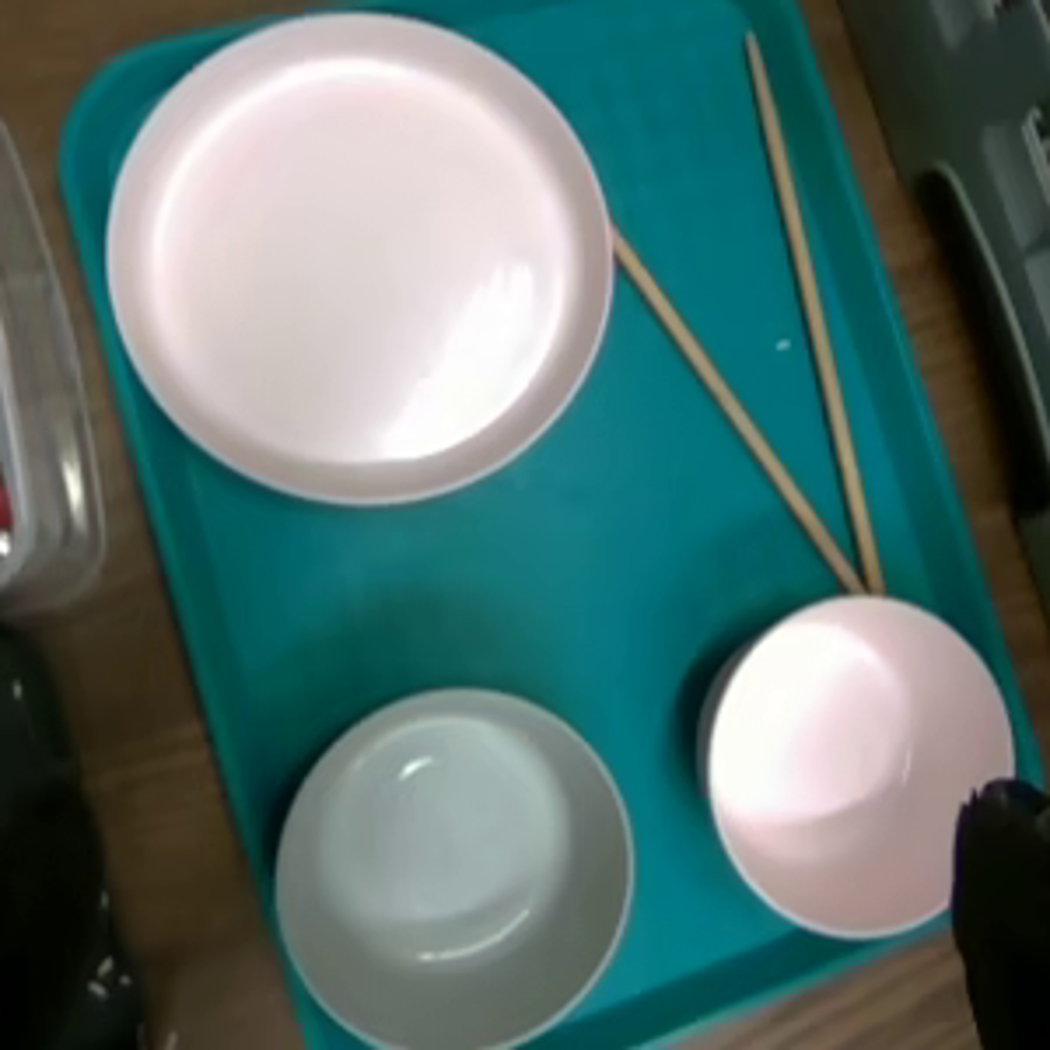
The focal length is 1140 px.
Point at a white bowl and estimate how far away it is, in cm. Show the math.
Pixel: (362, 232)
Edge pixels: (110, 259), (610, 259)
Apparent size = 610 - 110 = 500 px
Actual size ≈ 18.5 cm
Distance = focal length × actual size / apparent size = 1140 × 18.5 / 500 = 42.2 cm
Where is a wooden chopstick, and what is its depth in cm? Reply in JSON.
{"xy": [764, 99], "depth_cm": 47.6}
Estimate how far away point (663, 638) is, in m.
0.447
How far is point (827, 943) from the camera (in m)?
0.440
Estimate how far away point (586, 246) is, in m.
0.444
